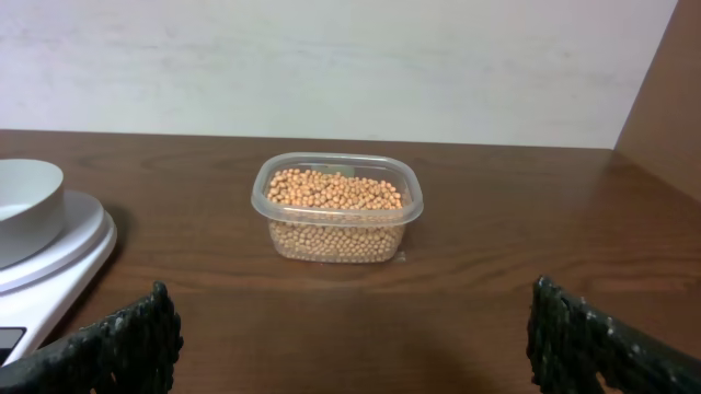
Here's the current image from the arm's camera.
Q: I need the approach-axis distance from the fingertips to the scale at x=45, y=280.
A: 0.152 m
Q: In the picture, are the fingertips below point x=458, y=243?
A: Yes
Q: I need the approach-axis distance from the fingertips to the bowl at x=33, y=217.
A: 0.160 m
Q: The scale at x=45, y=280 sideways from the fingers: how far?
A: Left: 0.240 m
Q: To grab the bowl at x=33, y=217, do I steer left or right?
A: Left
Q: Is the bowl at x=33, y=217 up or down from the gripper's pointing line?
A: Down
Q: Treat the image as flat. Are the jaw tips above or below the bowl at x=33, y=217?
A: Below
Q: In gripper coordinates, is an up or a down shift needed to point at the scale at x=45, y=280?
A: Down
